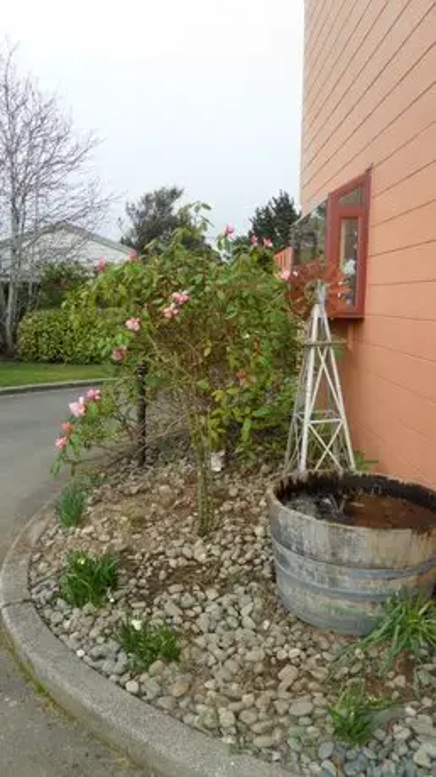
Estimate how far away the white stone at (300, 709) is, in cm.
216.4
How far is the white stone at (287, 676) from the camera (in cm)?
233.6
